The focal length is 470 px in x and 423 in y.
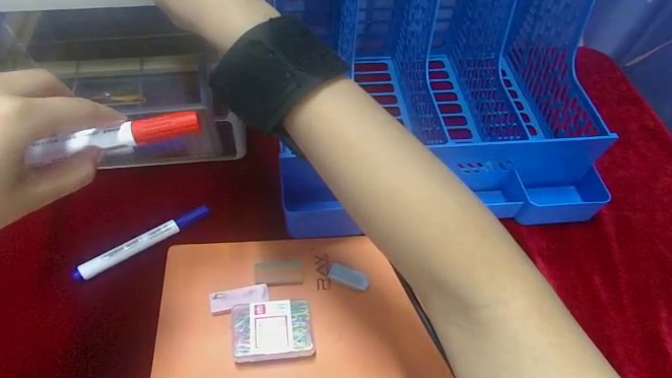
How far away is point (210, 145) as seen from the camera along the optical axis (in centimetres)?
35.2

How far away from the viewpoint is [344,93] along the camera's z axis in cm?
25.8

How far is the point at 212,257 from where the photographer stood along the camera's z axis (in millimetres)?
463

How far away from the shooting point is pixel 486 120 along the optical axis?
22.93 inches

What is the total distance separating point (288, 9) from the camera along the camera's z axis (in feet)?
1.900

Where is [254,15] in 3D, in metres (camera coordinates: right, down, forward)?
(-0.046, -0.109, 0.263)

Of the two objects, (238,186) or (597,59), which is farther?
(597,59)

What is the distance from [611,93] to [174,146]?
59.8cm

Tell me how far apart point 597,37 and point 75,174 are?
73.9 centimetres

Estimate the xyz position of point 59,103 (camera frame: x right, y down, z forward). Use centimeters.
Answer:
(-12.8, -4.4, 21.1)

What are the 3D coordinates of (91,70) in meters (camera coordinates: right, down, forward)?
(-0.212, -0.114, 0.396)

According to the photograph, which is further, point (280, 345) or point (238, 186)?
point (238, 186)

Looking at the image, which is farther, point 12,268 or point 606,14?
point 606,14

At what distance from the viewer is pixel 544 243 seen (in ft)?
1.642

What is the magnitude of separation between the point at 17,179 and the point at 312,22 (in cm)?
48.3

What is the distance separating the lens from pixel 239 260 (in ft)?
1.510

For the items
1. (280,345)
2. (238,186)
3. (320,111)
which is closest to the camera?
(320,111)

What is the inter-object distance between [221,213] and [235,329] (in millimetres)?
148

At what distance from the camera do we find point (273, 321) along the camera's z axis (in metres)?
0.406

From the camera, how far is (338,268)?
45.3 centimetres

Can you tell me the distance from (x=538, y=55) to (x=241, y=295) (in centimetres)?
48.5

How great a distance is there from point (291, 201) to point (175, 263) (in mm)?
136

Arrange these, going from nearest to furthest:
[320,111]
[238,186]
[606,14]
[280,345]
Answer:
[320,111], [280,345], [238,186], [606,14]
